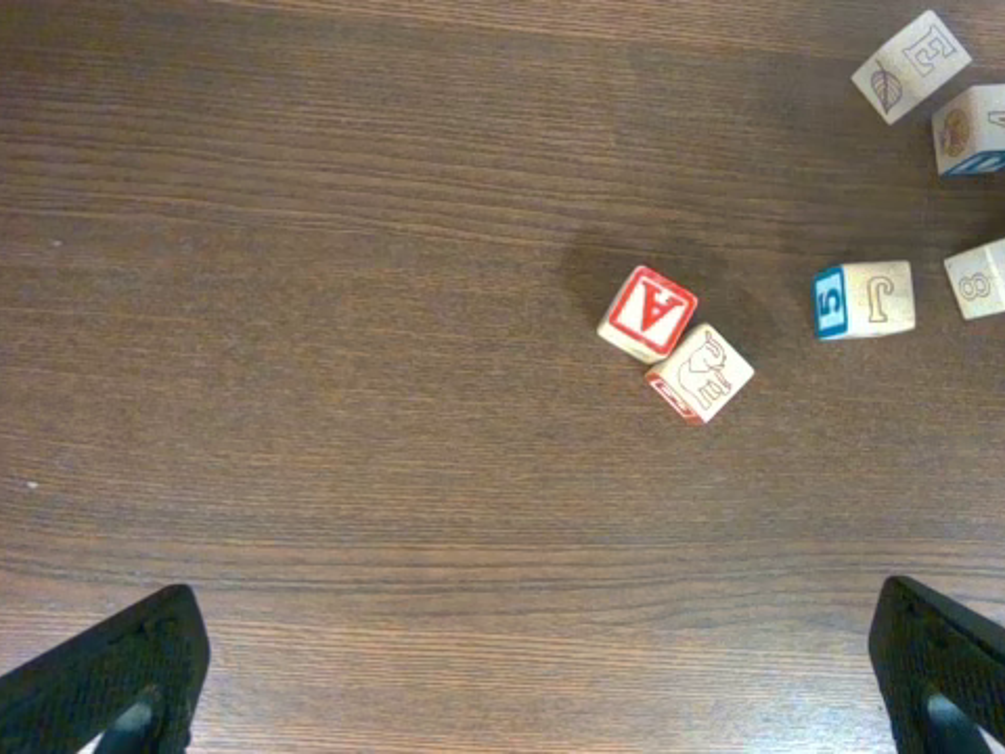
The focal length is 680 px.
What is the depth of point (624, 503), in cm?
31.0
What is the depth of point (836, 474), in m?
0.317
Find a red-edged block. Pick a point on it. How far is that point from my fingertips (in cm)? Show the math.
Where the fingertips would meet: pixel (537, 620), depth ≈ 9.5 cm
Red-edged block: pixel (648, 317), depth ≈ 28.6 cm
Forward = object depth - fingertip depth = 28.6 - 9.5 = 19.1 cm
Right of the fingertips ≈ 4.4 cm
Down from the fingertips ≈ -6.0 cm
Straight-line distance = sqrt(forward^2 + right^2 + down^2) = sqrt(19.1^2 + 4.4^2 + (-6.0)^2) = 20.5 cm
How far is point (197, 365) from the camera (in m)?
0.304
